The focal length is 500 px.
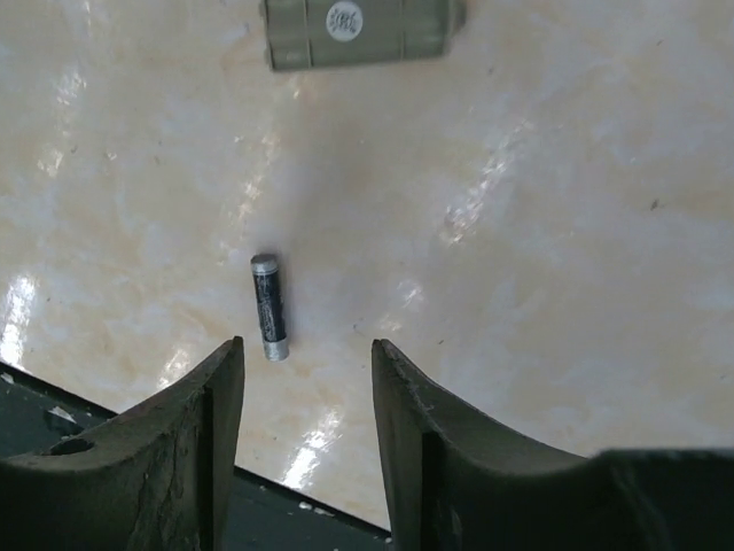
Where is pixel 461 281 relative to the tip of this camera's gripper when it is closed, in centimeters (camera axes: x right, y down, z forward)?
(5.3, -1.9, 4.3)

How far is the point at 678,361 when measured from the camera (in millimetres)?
205

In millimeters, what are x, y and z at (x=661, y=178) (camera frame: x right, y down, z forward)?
(98, -33, 176)

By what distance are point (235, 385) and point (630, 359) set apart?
0.159 m

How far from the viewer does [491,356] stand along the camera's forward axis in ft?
0.670

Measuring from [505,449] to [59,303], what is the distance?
19.1 centimetres

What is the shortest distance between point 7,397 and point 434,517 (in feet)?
0.735

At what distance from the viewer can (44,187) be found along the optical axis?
174mm

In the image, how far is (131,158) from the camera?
0.558 feet

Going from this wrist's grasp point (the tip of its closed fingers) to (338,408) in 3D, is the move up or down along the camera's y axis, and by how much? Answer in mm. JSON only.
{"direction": "down", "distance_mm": 36}

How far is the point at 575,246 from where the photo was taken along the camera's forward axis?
0.185 m

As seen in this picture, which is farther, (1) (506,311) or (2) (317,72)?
(1) (506,311)

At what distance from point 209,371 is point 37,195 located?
122 millimetres

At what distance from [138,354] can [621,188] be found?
0.196 meters

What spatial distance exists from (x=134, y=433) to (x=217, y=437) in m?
0.029

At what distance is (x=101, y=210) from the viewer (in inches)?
7.01

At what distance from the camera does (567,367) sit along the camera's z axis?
0.676ft

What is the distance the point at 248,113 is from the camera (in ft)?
0.540

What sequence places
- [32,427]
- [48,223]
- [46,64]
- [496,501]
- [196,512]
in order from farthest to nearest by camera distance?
1. [32,427]
2. [48,223]
3. [46,64]
4. [196,512]
5. [496,501]

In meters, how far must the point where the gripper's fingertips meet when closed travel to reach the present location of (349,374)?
0.064

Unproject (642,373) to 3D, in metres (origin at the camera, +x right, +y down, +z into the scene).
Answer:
(0.109, 0.039, 0.207)

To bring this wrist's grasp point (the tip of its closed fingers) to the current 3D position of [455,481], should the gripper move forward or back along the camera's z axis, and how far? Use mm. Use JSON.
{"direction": "back", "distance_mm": 85}

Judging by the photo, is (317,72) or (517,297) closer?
(317,72)

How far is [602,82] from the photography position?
163 mm

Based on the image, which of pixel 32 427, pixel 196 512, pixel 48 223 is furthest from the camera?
pixel 32 427

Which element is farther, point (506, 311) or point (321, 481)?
point (321, 481)

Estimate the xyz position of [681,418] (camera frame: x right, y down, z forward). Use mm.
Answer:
(130, 59, 216)
